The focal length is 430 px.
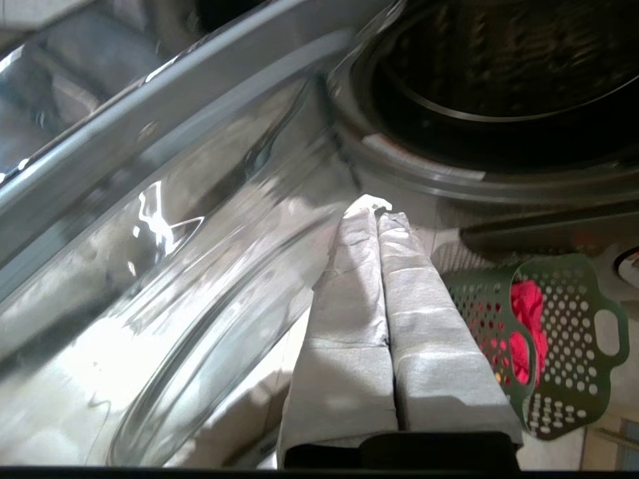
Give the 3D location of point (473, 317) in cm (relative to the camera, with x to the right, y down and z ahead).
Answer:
(34.8, 17.4, 96.8)

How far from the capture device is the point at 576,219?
857 millimetres

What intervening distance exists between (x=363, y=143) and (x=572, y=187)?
0.375 meters

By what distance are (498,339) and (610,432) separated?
0.645m

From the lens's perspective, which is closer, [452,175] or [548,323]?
[452,175]

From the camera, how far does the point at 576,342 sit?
1010mm

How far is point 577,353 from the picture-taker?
1.007 metres

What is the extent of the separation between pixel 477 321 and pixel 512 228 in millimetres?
231

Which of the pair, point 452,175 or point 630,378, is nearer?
point 452,175

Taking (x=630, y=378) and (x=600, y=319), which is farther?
(x=630, y=378)

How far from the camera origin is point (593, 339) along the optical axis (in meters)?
0.973

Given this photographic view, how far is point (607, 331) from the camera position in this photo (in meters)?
0.946

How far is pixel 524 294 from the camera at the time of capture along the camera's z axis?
102.8cm

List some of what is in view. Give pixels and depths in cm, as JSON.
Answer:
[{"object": "basket", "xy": [575, 332], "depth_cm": 101.3}]

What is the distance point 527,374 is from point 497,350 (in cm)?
8.7

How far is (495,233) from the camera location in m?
1.041

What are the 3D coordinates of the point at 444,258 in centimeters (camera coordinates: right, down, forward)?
(33.2, 4.9, 113.8)

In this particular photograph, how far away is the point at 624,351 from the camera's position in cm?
90.7
